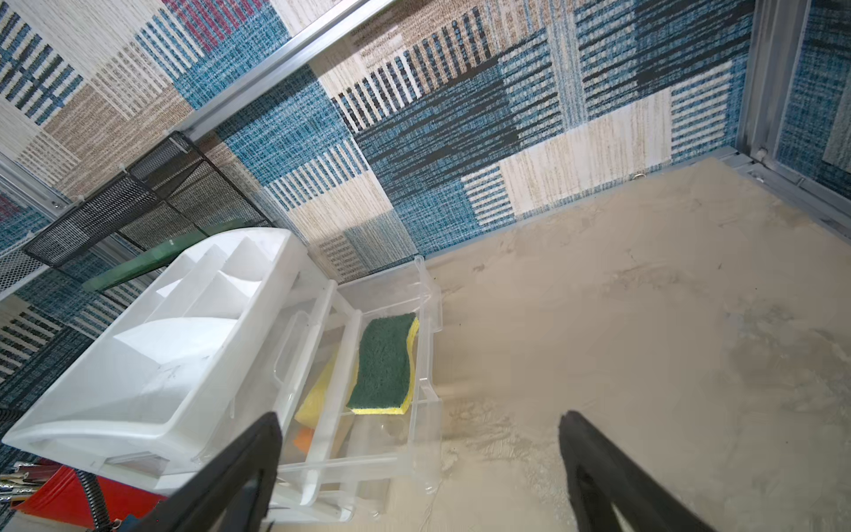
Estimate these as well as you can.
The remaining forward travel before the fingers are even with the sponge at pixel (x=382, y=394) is 16.4 centimetres.
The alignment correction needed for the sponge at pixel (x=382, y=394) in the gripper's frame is 4.2 centimetres to the left and 17.1 centimetres down.
